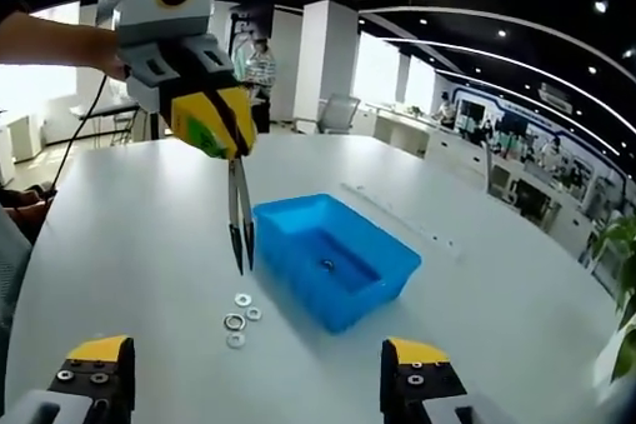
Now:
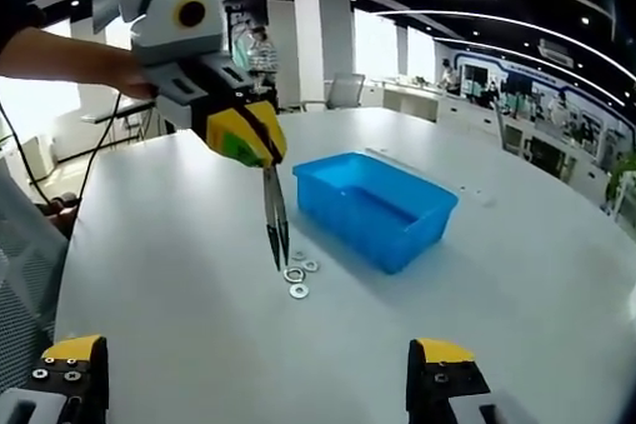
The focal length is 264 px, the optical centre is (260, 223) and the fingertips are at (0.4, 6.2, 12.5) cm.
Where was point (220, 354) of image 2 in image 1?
[152, 389]
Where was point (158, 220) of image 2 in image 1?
[126, 227]
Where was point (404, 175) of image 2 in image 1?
[370, 227]
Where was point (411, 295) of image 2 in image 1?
[351, 358]
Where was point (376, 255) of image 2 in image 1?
[321, 313]
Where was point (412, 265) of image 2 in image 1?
[361, 324]
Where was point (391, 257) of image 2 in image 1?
[336, 316]
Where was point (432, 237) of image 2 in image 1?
[387, 296]
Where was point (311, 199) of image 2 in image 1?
[268, 242]
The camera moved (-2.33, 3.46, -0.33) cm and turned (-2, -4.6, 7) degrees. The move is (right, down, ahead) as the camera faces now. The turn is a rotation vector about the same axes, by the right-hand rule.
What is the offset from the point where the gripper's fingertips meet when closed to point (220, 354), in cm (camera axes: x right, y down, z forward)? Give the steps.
Match in image 1: (152, 389)
Lens distortion: too large to triangulate
Depth by eye ≈ 16.6 cm
Right of the camera ≈ -2.8 cm
Down from the camera ≈ 9.1 cm
From the fingertips = (right, down, depth) - fingertips = (-2.8, 9.1, 16.6) - (0.4, 6.2, 12.5) = (-3.2, 2.9, 4.1) cm
If I closed now, would that point be between the fingertips? no
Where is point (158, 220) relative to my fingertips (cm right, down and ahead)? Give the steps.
Match in image 1: (126, 227)
Lens distortion: too large to triangulate
Depth by eye ≈ 32.4 cm
Right of the camera ≈ -13.2 cm
Down from the camera ≈ -0.3 cm
From the fingertips = (right, down, depth) - fingertips = (-13.2, -0.3, 32.4) - (0.4, 6.2, 12.5) = (-13.6, -6.5, 19.9) cm
If I closed now, would that point be between the fingertips? no
